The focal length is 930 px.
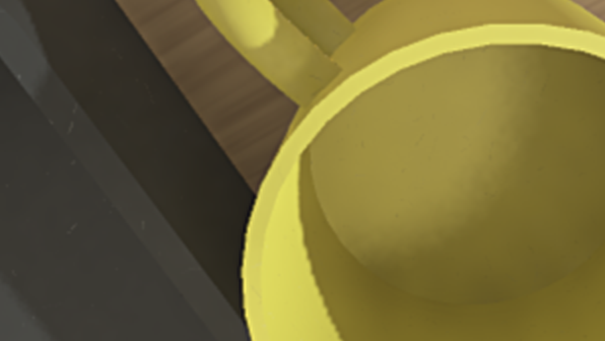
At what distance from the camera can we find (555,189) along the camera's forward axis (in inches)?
9.22

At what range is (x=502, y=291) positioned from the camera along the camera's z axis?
0.244 metres

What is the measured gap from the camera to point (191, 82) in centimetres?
24.0

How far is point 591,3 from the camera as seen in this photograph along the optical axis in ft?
0.734
